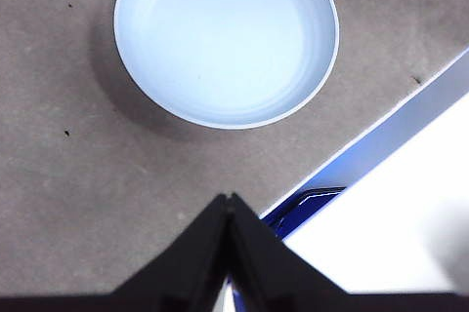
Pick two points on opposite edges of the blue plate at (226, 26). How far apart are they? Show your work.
Real size ~ 20.0 cm
Opposite edges: (113, 29), (339, 29)
Size in pixels = 339 - 113 = 226 px
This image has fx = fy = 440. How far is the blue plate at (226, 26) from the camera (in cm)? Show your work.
Depth = focal length * real size / size in pixels = 440 * 20.0 / 226 = 38.9 cm
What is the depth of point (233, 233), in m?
0.107
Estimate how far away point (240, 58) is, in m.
0.406
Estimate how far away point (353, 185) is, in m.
0.379
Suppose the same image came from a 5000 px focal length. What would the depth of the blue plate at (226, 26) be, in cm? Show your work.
Depth = focal length * real size / size in pixels = 5000 * 20.0 / 226 = 442.5 cm
